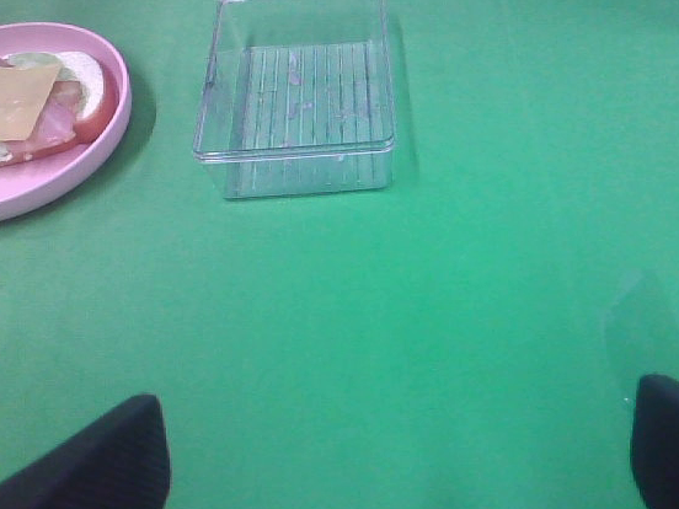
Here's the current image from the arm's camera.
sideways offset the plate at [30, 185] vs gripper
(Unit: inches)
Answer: left 10
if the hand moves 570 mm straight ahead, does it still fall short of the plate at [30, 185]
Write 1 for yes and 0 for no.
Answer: 0
